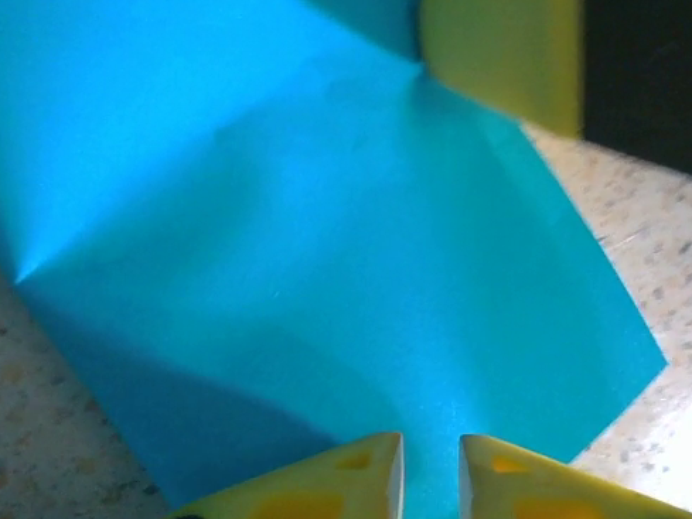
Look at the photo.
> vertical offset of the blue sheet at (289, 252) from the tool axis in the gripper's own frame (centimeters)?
You'd move 3.1 cm up.
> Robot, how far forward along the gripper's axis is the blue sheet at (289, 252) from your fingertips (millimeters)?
19 mm along the approach axis.
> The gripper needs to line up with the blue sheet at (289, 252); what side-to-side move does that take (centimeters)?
From here, 2.5 cm to the left.
